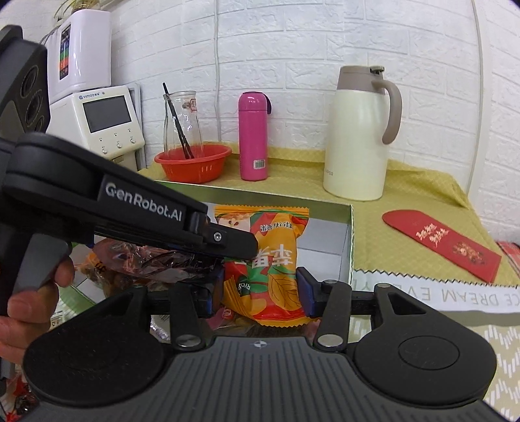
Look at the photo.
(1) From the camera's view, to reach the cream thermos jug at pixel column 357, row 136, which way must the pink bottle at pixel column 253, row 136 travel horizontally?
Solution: Right.
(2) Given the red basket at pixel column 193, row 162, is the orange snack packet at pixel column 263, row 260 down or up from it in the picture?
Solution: Down.
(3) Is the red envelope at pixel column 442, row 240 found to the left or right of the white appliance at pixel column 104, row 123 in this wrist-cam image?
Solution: Right.
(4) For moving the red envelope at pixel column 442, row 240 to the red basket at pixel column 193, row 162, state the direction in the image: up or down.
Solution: Up.
